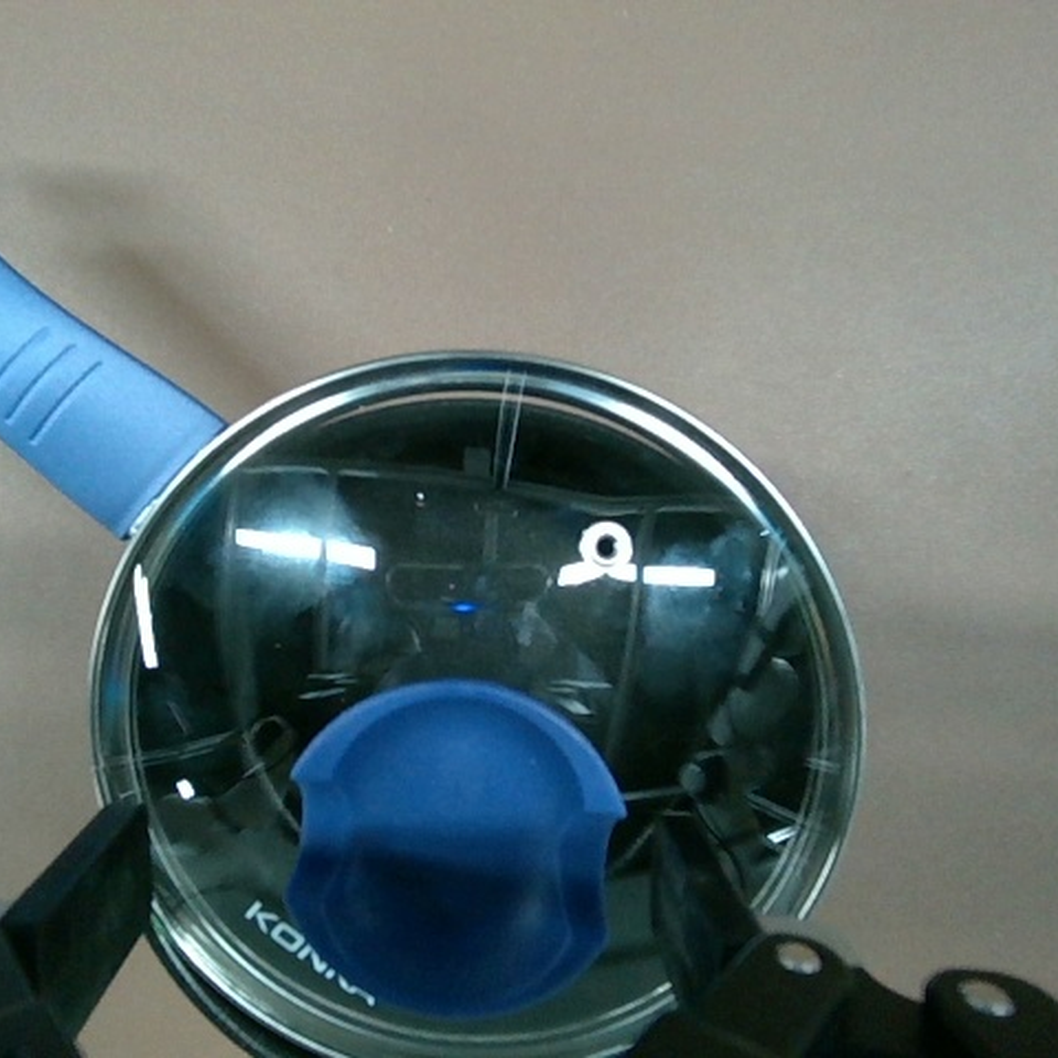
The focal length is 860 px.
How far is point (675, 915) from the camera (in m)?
0.13
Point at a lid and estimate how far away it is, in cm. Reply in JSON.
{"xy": [516, 527], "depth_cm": 17.0}
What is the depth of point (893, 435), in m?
0.27
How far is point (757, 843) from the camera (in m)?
0.17
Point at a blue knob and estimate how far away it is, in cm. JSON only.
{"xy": [461, 810], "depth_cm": 14.2}
